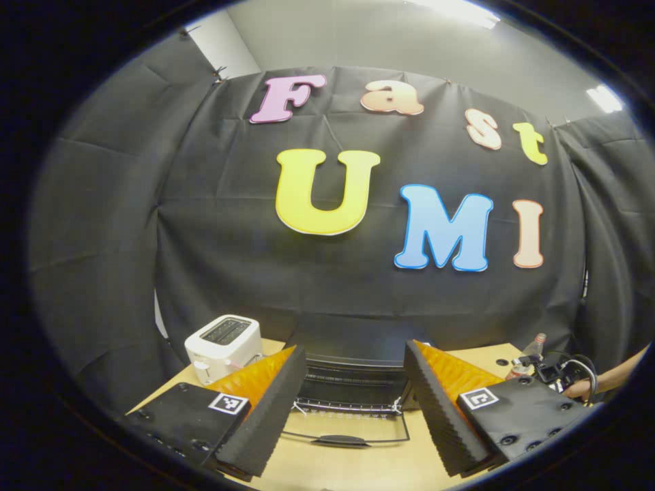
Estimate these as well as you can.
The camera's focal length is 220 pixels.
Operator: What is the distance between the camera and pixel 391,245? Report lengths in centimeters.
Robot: 68.2 cm
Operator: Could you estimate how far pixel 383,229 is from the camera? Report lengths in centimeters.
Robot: 68.4 cm
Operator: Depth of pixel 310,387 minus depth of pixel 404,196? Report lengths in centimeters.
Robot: -23.0 cm
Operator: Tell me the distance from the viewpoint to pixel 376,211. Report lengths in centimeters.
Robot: 68.7 cm
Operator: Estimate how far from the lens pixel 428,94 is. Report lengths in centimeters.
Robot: 65.8 cm
